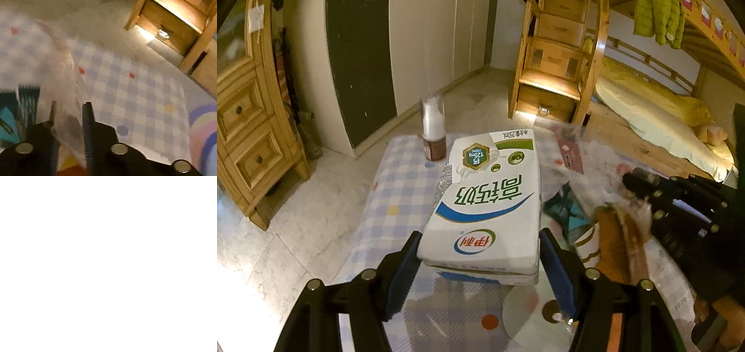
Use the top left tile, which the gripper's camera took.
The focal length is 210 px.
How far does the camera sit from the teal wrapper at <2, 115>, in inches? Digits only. 5.9
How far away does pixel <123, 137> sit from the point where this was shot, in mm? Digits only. 231
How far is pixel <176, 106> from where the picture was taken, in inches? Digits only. 12.2
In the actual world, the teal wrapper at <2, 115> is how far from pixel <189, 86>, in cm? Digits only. 114.7
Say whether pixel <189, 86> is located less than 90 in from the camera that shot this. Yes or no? yes
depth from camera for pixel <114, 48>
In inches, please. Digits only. 43.3
